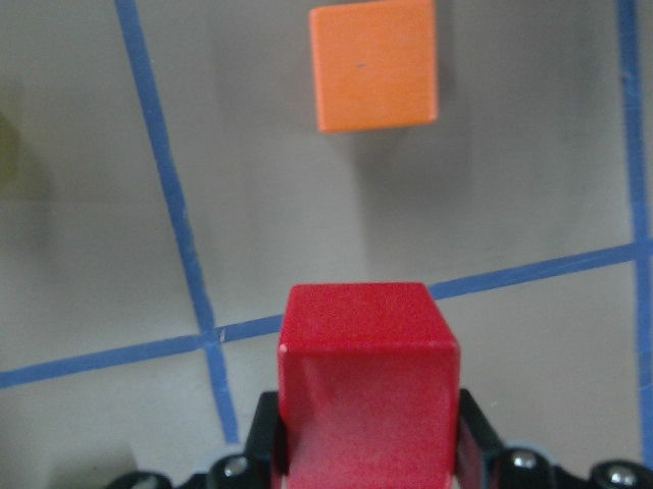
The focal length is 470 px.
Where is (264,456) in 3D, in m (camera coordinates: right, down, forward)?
(-0.016, 0.053, 0.118)

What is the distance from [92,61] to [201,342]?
158mm

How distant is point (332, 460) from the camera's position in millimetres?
136

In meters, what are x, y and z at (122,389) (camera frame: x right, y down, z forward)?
(-0.119, 0.084, 0.275)

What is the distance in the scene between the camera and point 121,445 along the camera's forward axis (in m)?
0.283

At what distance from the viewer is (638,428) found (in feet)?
0.934

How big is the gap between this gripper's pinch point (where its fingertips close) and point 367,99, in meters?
0.123

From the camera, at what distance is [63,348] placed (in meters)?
0.270

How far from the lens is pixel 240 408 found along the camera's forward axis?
279mm

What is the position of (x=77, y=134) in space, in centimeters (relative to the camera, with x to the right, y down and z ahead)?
(-13.0, -5.7, 24.5)

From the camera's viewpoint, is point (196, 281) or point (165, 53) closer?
point (165, 53)

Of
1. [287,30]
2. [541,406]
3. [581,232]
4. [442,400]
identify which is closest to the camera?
[442,400]

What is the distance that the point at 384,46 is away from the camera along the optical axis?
191 millimetres

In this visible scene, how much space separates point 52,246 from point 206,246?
0.274ft

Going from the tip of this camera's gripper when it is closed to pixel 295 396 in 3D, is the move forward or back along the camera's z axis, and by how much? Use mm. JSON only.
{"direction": "back", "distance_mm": 28}

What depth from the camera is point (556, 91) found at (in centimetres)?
24.3

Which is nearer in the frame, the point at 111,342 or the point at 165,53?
the point at 165,53

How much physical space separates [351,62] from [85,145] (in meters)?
0.147

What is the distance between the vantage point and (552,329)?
10.65 inches

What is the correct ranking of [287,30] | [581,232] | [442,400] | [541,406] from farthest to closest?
[541,406] → [581,232] → [287,30] → [442,400]

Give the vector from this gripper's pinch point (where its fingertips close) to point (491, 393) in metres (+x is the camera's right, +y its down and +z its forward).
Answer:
(0.084, 0.030, 0.118)

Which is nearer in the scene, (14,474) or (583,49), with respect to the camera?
(583,49)

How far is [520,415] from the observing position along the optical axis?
0.925ft

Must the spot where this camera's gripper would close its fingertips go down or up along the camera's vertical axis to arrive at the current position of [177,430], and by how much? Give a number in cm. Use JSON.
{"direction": "down", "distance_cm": 5.3}

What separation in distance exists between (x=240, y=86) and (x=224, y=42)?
22mm

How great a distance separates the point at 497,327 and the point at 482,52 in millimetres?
149

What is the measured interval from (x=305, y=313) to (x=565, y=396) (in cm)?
21.0
